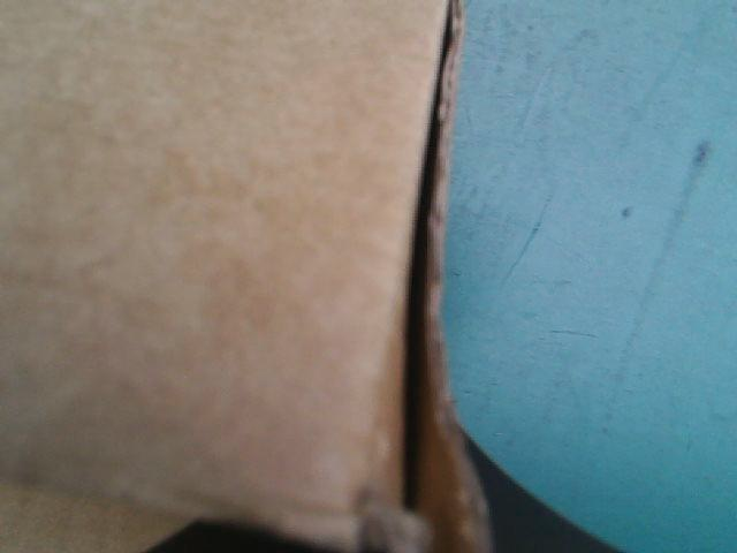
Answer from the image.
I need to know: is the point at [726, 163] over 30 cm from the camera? No
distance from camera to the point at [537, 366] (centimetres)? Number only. 24.2
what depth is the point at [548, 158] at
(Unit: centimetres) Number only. 23.4
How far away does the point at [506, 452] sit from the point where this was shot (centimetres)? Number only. 24.5
